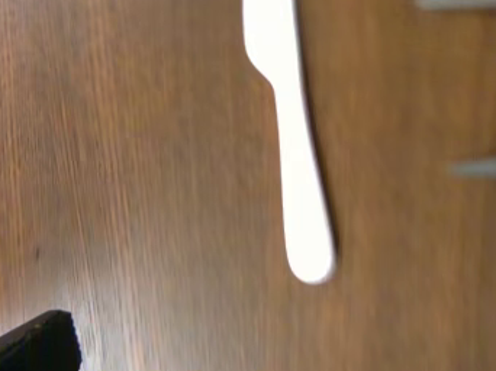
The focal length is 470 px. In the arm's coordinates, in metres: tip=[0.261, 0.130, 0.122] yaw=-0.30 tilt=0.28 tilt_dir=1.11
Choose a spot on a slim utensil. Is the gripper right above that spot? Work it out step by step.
Slim utensil: pixel (269, 9)
Going straight down, the gripper lands at: (289, 187)
Gap right in the image ≈ -0.010 m
Gap up in the image ≈ 0.082 m
Image right, in the arm's axes = (cos(yaw), sin(yaw)) = (cos(-0.30), sin(-0.30)) = (0.955, -0.296)
Image up, in the arm's axes = (-sin(yaw), cos(yaw)) = (0.296, 0.955)
Move = gap right × image right + gap up × image up = -0.010 × (0.955, -0.296) + 0.082 × (0.296, 0.955) = (0.015, 0.081) m
Goal = tip + move = (0.261, 0.130) + (0.015, 0.081) = (0.276, 0.211) m
Length of the move = √(0.015² + 0.081²) = 0.082 m
Lined up (within 0.02 m)? 0.082 ≥ 0.02, so no
